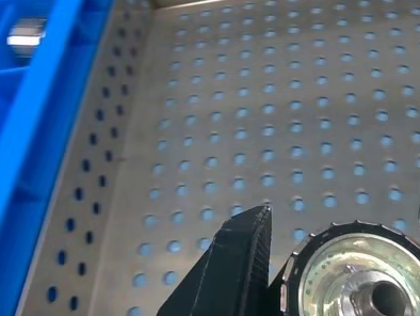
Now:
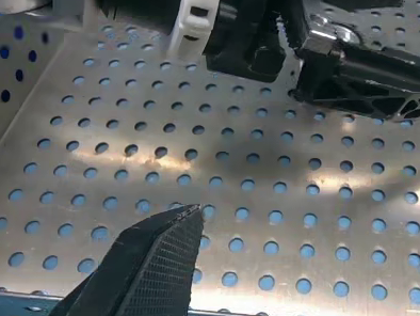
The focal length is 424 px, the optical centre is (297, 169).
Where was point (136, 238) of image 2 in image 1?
on the gripper
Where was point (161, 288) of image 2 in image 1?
on the gripper
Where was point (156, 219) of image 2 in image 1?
on the gripper
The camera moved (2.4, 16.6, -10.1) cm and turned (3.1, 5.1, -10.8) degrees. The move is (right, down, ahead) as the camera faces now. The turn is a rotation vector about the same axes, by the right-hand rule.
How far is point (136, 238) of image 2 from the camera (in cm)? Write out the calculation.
Match in image 1: it moves with the camera, so can't triangulate
Estimated depth: about 7.8 cm
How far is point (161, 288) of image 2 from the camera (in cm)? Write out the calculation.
Match in image 1: it moves with the camera, so can't triangulate
Estimated depth: about 7.7 cm
